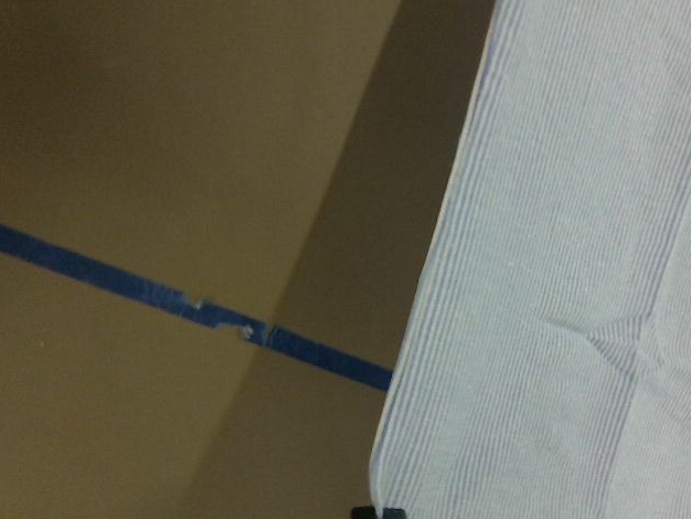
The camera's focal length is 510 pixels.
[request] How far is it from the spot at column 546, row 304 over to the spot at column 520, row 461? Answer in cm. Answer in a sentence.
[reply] Taking depth into account, the spot at column 546, row 304 and the spot at column 520, row 461 are 6.9 cm apart.
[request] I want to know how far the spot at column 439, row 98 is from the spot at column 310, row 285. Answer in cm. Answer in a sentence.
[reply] The spot at column 439, row 98 and the spot at column 310, row 285 sit about 9.3 cm from each other.
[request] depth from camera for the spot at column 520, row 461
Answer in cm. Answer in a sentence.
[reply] As far as I can tell, the spot at column 520, row 461 is 22.0 cm from the camera.
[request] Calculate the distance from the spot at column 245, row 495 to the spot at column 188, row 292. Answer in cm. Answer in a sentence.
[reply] Measured in 3D, the distance from the spot at column 245, row 495 to the spot at column 188, row 292 is 9.3 cm.
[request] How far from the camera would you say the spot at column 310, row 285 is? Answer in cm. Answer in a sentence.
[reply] The depth of the spot at column 310, row 285 is 21.3 cm.
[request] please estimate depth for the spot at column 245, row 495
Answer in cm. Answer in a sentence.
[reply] Looking through the camera, the spot at column 245, row 495 is about 22.3 cm away.
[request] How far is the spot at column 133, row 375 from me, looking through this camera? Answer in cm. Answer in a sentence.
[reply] The distance from the camera to the spot at column 133, row 375 comes out to 20.6 cm.
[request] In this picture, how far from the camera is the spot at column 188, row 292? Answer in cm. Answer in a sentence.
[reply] The camera depth at the spot at column 188, row 292 is 20.4 cm.
